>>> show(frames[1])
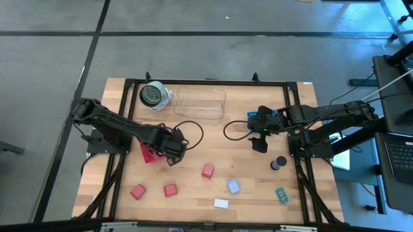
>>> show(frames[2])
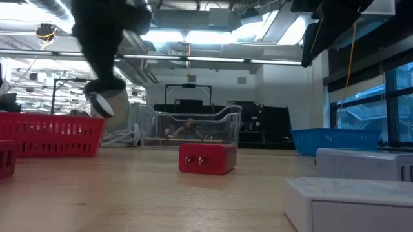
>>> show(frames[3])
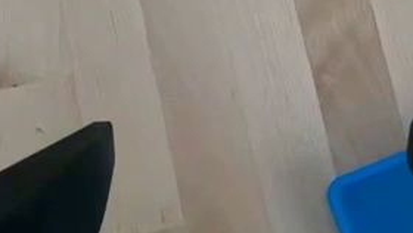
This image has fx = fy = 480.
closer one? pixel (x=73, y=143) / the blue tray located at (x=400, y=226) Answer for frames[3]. Pixel (x=73, y=143) is closest.
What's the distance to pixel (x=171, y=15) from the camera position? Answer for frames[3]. Roughly 28.8 cm.
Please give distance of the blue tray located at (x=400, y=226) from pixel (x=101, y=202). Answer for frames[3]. I'd say 23.4 cm.
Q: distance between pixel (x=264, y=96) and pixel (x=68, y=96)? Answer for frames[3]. It's about 11.6 cm.
